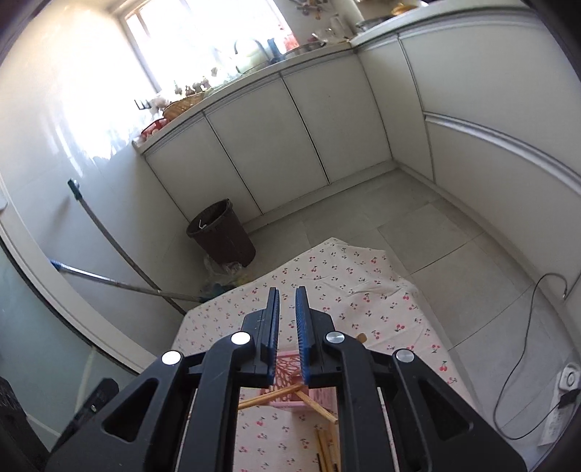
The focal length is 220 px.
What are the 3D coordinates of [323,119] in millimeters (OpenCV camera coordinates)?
(163, -570, 985)

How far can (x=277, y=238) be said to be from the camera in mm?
1171

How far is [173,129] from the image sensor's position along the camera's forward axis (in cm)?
90.5

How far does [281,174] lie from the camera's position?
3.693ft

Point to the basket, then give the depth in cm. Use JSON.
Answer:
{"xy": [287, 367], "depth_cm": 26.9}

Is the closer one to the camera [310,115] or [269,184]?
[310,115]

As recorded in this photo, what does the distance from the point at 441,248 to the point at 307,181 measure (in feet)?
2.447

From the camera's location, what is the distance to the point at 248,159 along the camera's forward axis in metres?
1.057

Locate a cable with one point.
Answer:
(527,333)

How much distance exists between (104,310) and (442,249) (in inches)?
44.94

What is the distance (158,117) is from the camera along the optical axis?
98.2 centimetres

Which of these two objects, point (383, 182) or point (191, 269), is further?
point (383, 182)

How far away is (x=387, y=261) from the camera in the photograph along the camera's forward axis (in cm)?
49.5

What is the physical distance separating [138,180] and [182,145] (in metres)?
0.278

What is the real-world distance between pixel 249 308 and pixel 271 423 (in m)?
0.270

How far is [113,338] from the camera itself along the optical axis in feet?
1.252

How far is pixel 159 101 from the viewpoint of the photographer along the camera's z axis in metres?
1.195

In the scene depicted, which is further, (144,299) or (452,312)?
(144,299)

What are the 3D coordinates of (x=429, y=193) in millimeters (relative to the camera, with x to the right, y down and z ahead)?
(672, -209, 921)
